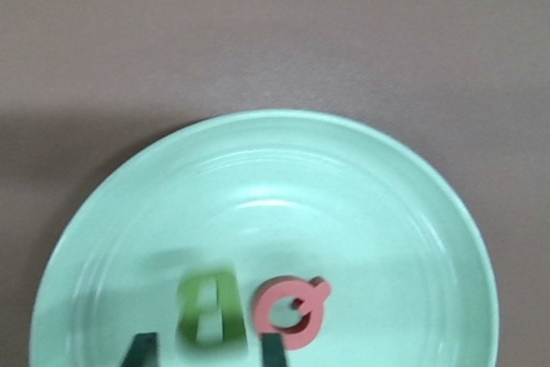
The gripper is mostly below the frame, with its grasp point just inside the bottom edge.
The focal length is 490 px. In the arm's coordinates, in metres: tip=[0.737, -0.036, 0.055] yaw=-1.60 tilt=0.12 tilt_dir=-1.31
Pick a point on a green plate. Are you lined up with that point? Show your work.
Green plate: pixel (259, 196)
Where the gripper would land: (202, 319)
Gap right in the image ≈ 0.027 m
Gap up in the image ≈ 0.050 m
Image right, in the arm's axes = (cos(yaw), sin(yaw)) = (cos(-1.60), sin(-1.60)) = (-0.029, -1.000)
Image up, in the arm's axes = (-sin(yaw), cos(yaw)) = (1.000, -0.029)
Move = gap right × image right + gap up × image up = 0.027 × (-0.029, -1.000) + 0.050 × (1.000, -0.029) = (0.049, -0.028) m
New position = tip + move = (0.737, -0.036) + (0.049, -0.028) = (0.786, -0.064) m
Length of the move = √(0.049² + (-0.028)²) = 0.056 m
Lined up (within 0.02 m)? 0.056 ≥ 0.02, so no
